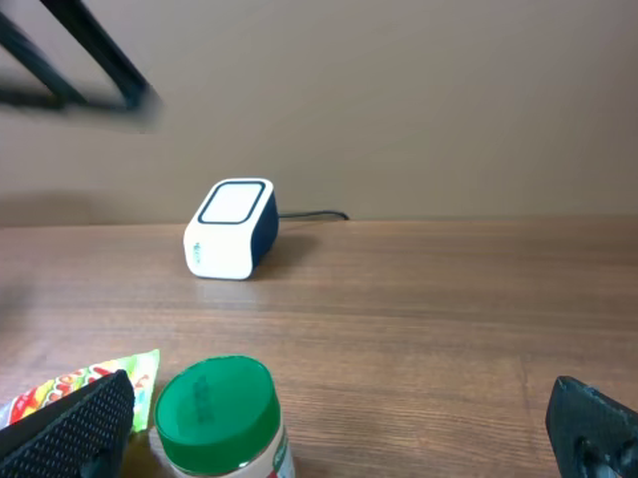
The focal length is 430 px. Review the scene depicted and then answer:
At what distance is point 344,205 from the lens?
0.65 m

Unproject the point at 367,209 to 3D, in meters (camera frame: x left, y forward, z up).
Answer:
(-0.073, 0.640, 0.044)

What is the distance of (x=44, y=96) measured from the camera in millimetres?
165

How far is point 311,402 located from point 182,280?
10.76 inches

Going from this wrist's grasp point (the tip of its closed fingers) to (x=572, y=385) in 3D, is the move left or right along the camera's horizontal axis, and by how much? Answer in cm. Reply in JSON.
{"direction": "right", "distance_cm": 4.6}

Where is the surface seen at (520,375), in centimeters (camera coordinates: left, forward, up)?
(-16.0, 33.3, -10.8)

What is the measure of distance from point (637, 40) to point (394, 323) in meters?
0.43

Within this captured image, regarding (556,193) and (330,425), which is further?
(556,193)

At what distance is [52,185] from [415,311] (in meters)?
0.65

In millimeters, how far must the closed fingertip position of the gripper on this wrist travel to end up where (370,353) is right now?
295

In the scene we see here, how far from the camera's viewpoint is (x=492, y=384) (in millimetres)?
329

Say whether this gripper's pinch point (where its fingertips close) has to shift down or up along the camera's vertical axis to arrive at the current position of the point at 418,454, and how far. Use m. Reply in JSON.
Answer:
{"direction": "down", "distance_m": 0.109}

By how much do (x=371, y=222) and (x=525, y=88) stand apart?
0.27m

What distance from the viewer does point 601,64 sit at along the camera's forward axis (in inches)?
19.13

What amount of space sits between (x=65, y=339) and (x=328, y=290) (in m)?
0.28

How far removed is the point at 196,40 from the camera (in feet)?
1.90

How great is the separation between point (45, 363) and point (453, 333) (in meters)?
0.39

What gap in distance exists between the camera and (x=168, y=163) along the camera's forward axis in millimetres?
678

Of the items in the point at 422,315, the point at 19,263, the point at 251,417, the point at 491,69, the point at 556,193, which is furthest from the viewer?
the point at 19,263

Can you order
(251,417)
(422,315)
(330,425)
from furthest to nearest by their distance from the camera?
(422,315) → (330,425) → (251,417)

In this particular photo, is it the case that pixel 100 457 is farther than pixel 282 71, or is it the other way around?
pixel 282 71

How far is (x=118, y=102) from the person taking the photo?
0.18 metres

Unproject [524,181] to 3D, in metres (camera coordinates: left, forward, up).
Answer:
(-0.279, 0.569, 0.078)

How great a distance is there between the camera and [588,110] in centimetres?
51.2

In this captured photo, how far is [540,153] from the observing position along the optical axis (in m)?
0.55

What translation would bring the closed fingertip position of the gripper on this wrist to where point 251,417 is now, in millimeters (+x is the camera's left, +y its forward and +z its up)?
(38, 125, -56)

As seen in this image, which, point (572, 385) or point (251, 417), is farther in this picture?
point (251, 417)
